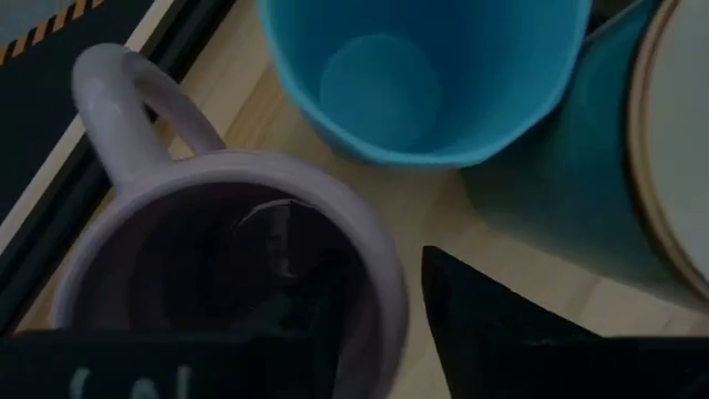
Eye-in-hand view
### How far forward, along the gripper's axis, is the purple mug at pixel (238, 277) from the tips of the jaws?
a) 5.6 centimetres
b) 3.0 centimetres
b) 3.0 centimetres

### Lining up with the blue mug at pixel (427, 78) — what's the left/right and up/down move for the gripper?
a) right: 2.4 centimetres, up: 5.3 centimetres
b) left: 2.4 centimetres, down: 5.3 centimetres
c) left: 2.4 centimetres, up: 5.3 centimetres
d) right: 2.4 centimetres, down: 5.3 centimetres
a) right: 2.4 centimetres, up: 5.3 centimetres

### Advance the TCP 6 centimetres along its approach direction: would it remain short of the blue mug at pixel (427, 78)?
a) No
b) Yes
b) Yes

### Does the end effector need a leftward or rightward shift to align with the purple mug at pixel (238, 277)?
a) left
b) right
a) left

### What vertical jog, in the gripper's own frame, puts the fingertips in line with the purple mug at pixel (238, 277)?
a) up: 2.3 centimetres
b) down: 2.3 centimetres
b) down: 2.3 centimetres

